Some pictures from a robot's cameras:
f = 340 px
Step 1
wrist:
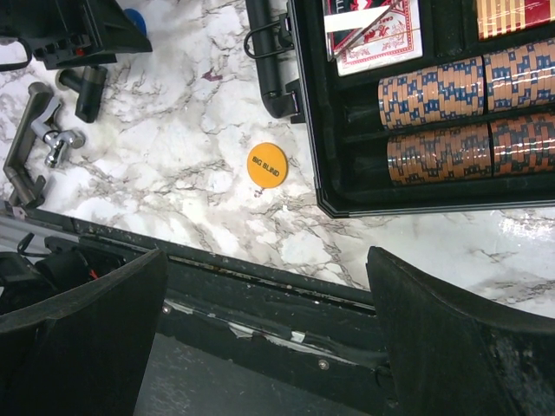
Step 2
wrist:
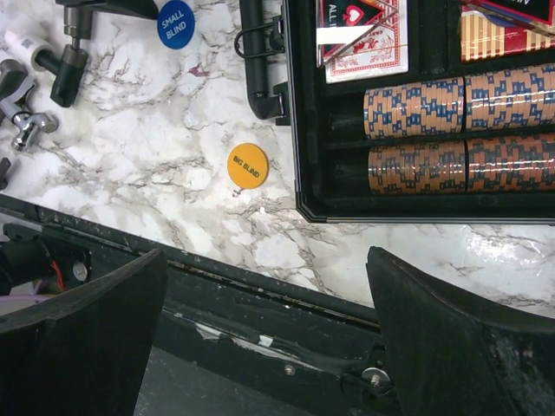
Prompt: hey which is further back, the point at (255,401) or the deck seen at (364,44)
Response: the point at (255,401)

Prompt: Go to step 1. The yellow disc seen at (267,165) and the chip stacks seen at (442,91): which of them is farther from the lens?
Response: the yellow disc

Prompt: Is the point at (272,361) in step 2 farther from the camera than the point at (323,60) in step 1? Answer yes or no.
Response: yes

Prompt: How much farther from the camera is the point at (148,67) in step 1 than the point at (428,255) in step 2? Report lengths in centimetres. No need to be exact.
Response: 10 cm

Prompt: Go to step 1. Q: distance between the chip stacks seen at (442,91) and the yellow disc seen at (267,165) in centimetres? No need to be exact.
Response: 18 cm

